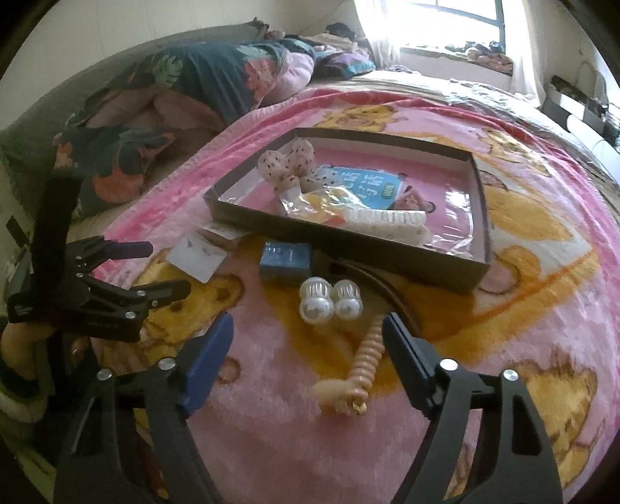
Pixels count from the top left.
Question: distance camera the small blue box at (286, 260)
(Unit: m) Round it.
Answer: I'd estimate 0.19 meters.

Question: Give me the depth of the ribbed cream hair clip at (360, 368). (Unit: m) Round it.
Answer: Its depth is about 0.13 meters.

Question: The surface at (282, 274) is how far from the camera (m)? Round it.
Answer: Depth: 0.19 meters.

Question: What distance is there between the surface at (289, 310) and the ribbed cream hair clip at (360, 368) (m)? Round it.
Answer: Estimated: 0.07 meters.

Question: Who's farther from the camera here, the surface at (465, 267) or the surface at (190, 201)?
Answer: It would be the surface at (190, 201).

